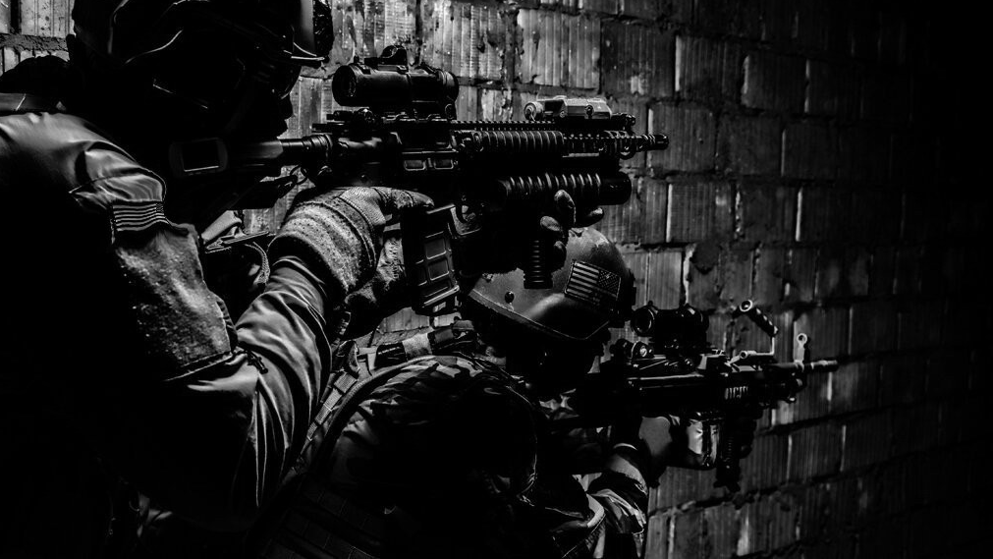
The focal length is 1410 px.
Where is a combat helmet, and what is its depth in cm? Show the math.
Pixel: (567, 295)
Endpoints: (468, 311), (632, 280)
Span in the image = sqrt((632 - 468)^2 + (311 - 280)^2) = 167 px
True span: about 27.0 cm
Distance = focal length * true span / span in the image = 1410 * 27.0 / 167 = 228.0 cm
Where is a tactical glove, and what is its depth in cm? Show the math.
Pixel: (343, 233)
Endpoints: (274, 258), (421, 194)
Span in the image = sqrt((421 - 274)^2 + (258 - 194)^2) = 160 px
True span: about 18.6 cm
Distance = focal length * true span / span in the image = 1410 * 18.6 / 160 = 163.9 cm
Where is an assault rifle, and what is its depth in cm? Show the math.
Pixel: (444, 163)
Endpoints: (175, 148), (667, 145)
Span in the image = sqrt((667 - 175)^2 + (148 - 145)^2) = 492 px
True span: about 64.2 cm
Distance = focal length * true span / span in the image = 1410 * 64.2 / 492 = 184.0 cm
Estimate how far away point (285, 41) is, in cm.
157.5
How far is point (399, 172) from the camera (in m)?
1.775
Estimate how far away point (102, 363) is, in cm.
137.7
